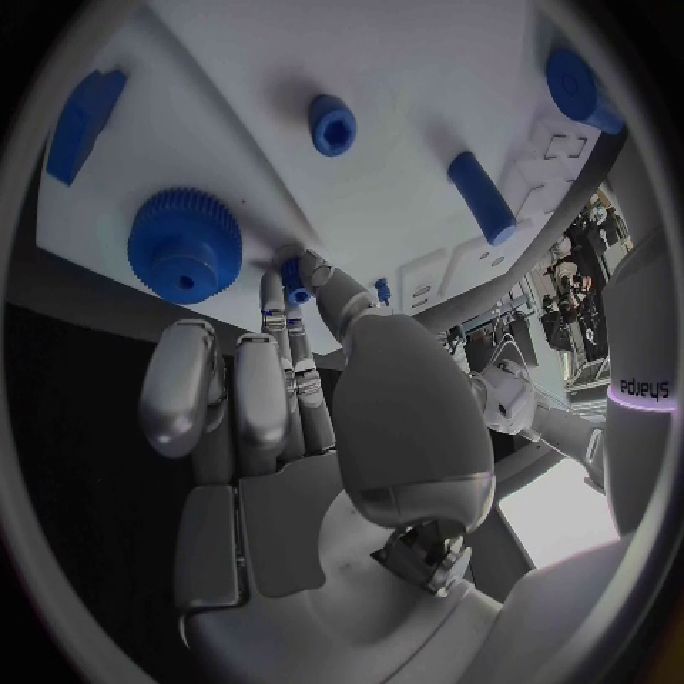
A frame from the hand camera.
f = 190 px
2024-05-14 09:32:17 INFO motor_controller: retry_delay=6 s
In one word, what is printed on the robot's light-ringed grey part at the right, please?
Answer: Sharpa
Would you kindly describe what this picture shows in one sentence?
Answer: A grey robotic hand grips a small blue part at a white surface where several other blue parts, including a gear, are placed.
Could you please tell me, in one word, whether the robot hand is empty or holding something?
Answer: Holding
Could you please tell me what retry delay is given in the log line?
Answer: The retry delay is 6 s.
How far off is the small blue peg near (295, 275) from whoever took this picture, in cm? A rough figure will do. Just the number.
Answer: 12
